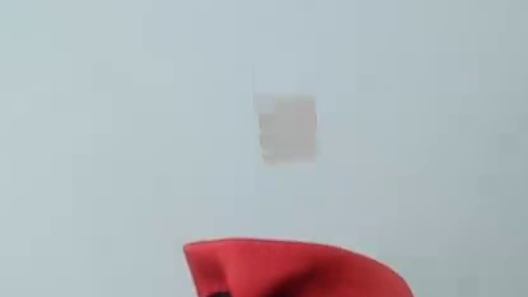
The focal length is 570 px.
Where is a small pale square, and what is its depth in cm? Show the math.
Location: (285, 126)
Opposite edges: (284, 95), (288, 162)
Size in pixels = sqrt((288 - 284)**2 + (162 - 95)**2) = 67 px
Actual size ~ 6.8 cm
Depth = focal length * actual size / size in pixels = 570 * 6.8 / 67 = 57.9 cm
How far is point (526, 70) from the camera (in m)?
0.64
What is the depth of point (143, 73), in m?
0.53
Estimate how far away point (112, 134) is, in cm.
53.0
